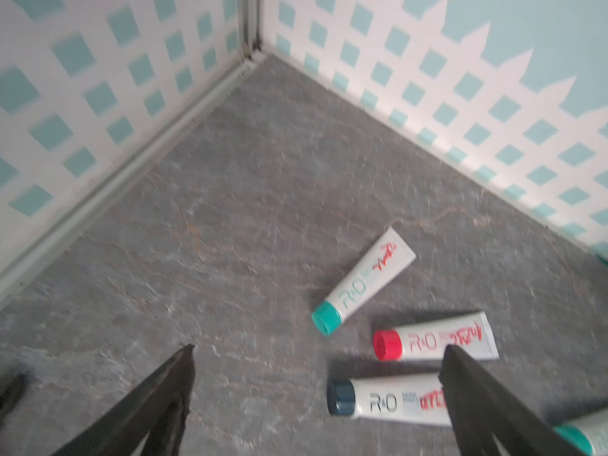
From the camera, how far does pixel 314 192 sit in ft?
1.117

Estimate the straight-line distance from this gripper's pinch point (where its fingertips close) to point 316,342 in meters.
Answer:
0.190

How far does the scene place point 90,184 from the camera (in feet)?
1.025

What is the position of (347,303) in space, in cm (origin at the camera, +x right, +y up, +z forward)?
(4.7, -7.4, 26.9)

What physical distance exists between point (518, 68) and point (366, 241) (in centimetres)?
28.4

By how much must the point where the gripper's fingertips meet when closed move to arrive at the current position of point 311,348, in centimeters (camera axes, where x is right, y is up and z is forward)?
(0.4, -7.0, 17.5)

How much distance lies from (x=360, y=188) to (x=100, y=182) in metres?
0.327

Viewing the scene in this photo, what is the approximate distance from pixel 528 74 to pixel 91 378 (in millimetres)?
570

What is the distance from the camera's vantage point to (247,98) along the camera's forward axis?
1.263ft

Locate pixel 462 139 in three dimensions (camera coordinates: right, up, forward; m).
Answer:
(0.259, 0.136, 0.405)

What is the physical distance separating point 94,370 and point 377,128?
0.444 metres

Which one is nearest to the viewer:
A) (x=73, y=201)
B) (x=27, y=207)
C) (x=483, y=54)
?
(x=27, y=207)

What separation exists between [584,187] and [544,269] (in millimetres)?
131

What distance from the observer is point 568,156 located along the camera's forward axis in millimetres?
351

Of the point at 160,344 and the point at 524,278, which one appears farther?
the point at 524,278

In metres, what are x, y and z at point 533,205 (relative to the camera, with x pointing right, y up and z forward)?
(0.384, 0.036, 0.411)

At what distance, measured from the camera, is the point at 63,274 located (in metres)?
0.261

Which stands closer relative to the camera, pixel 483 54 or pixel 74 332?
pixel 74 332

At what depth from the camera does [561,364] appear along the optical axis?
0.313 metres

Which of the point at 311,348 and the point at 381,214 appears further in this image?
the point at 381,214

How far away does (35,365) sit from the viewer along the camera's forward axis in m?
0.232

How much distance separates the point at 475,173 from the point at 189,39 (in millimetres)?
478

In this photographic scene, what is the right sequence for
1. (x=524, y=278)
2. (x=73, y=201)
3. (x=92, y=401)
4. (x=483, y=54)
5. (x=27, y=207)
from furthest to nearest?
1. (x=524, y=278)
2. (x=483, y=54)
3. (x=73, y=201)
4. (x=27, y=207)
5. (x=92, y=401)

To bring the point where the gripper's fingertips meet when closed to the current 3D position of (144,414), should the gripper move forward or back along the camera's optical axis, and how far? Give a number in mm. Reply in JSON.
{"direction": "back", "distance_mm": 23}

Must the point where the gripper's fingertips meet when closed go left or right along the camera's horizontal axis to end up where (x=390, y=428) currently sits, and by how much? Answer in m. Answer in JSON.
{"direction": "right", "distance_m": 0.084}

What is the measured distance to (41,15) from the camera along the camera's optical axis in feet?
0.715

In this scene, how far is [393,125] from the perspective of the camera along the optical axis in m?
0.417
